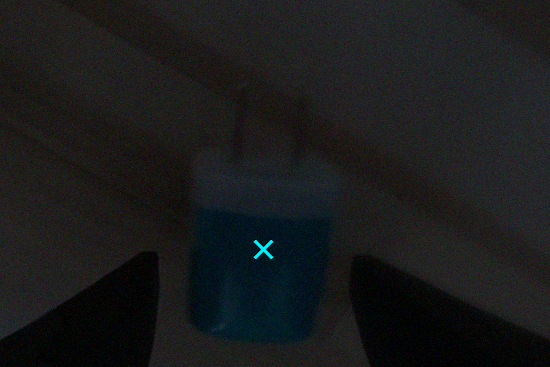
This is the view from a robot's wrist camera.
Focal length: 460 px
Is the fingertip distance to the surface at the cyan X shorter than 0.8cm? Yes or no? no
